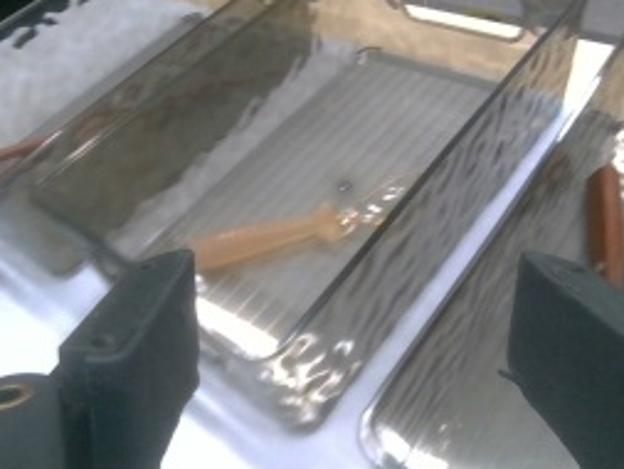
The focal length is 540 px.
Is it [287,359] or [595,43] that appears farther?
[595,43]

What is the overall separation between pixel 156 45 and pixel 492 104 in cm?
33.3

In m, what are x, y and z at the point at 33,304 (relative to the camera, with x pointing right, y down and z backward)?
(-0.159, 0.040, -0.302)

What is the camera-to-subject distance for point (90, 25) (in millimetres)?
418

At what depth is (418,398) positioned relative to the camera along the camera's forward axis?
0.185 metres

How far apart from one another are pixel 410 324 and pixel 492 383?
0.045 meters

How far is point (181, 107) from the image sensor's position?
11.89 inches

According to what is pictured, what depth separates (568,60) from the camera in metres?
0.297

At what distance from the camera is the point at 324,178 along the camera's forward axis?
32.4 cm

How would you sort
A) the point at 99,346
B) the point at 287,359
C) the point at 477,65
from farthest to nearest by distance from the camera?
the point at 477,65 → the point at 287,359 → the point at 99,346

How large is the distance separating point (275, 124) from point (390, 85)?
8.4cm

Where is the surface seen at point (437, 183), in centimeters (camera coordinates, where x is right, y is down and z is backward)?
(5.1, -2.1, -22.0)

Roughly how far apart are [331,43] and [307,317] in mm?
289

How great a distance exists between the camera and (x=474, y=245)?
0.902ft

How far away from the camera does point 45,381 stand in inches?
2.56

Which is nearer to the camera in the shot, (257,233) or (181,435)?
(181,435)

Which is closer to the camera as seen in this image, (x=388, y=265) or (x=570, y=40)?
(x=388, y=265)

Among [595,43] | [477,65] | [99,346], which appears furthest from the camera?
[477,65]

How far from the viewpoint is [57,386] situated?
0.064 m

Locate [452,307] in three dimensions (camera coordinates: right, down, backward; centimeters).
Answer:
(4.5, 2.4, -17.4)

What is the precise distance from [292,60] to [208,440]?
10.21 inches

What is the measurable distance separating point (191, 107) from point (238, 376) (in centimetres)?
16.5

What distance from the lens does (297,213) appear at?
0.310 metres
